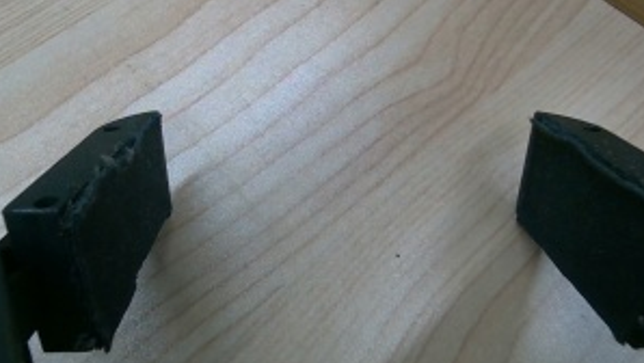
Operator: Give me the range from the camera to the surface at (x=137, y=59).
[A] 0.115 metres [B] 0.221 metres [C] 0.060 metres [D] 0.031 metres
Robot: [A] 0.115 metres
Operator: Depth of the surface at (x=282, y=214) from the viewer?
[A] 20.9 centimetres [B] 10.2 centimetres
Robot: [B] 10.2 centimetres
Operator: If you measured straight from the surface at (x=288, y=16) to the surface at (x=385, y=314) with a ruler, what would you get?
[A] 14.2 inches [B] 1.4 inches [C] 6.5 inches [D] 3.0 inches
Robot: [D] 3.0 inches
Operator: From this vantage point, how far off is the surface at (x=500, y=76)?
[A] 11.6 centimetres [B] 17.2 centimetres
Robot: [A] 11.6 centimetres
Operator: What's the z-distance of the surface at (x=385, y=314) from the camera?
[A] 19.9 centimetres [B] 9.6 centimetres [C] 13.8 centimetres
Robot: [B] 9.6 centimetres
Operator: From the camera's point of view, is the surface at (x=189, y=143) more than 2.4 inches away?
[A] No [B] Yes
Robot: [B] Yes
